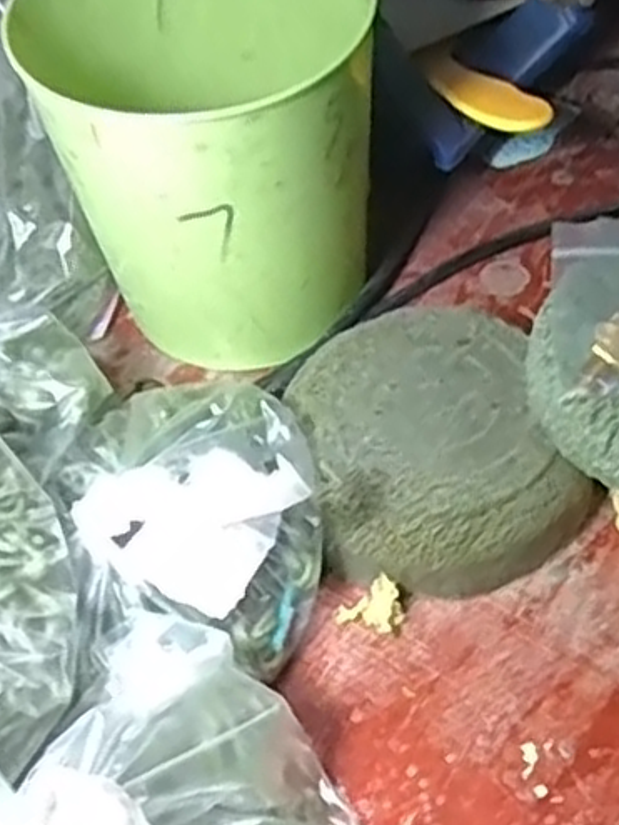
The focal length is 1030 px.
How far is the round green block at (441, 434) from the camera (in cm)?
35.2
